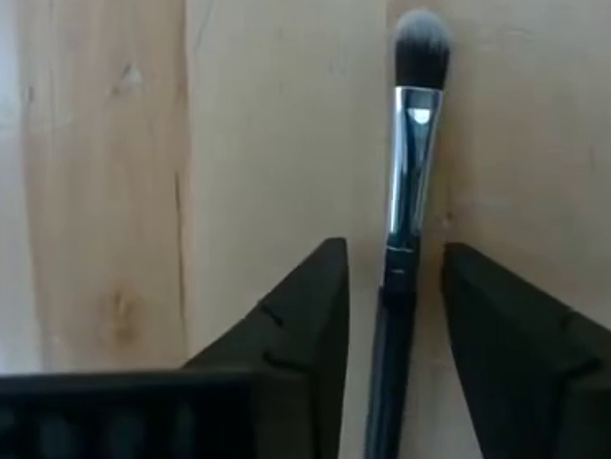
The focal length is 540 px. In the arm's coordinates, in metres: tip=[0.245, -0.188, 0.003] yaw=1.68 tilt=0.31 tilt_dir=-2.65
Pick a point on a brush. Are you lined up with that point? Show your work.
Brush: pixel (421, 33)
Spot straight below the gripper: (404, 264)
Offset right in the picture ≈ 0.003 m
Offset up in the picture ≈ 0.046 m
Picture right, in the arm's axes = (cos(yaw), sin(yaw)) = (cos(1.68), sin(1.68)) = (-0.109, 0.994)
Picture up, in the arm's axes = (-sin(yaw), cos(yaw)) = (-0.994, -0.109)
Move = offset right × picture right + offset up × picture up = 0.003 × (-0.109, 0.994) + 0.046 × (-0.994, -0.109) = (-0.046, -0.002) m
New position = tip + move = (0.245, -0.188) + (-0.046, -0.002) = (0.199, -0.190) m
Length of the move = √((-0.046)² + (-0.002)²) = 0.046 m
Lined up (within 0.02 m)? 0.046 ≥ 0.02, so no
